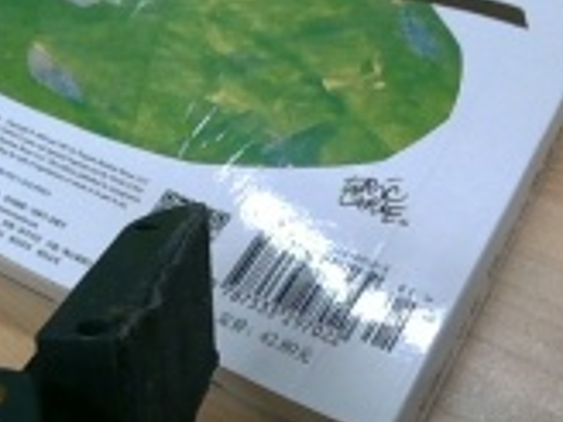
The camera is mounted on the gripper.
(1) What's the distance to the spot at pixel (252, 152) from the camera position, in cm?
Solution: 14.2
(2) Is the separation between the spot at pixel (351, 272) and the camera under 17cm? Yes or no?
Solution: Yes.
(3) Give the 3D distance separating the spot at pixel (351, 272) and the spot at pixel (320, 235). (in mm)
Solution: 9
